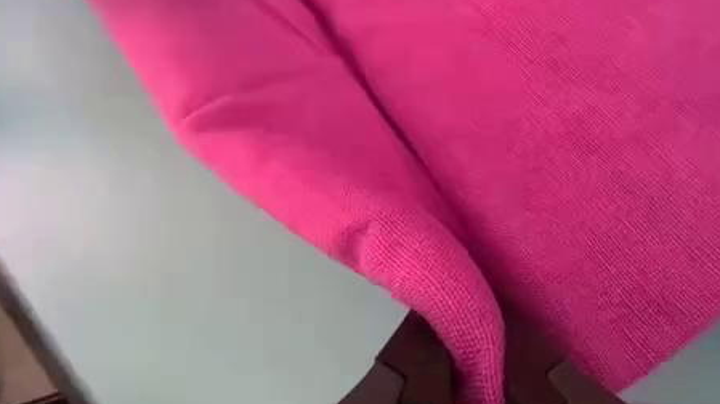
Point (706, 88) is at a depth of 0.11 m.
The z-distance from the camera to point (76, 295) is 0.28 m.
Comparing point (491, 332) and point (98, 183), the more distant object is point (98, 183).
From where the picture was taken, point (310, 335) is about 0.19 m away.
Point (175, 254) has a depth from the camera of 0.23 m.
Looking through the camera, point (164, 234) is about 0.24 m away.
